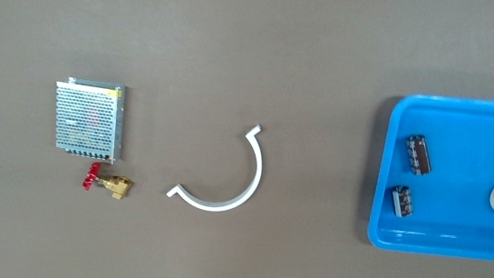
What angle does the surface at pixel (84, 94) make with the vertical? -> 87°.
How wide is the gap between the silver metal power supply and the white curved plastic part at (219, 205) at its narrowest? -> 0.101 m.
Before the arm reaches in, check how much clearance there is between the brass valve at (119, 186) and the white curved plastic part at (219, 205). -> 0.066 m.
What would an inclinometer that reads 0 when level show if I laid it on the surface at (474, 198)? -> 0°.
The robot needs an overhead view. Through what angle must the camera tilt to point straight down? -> 10°.
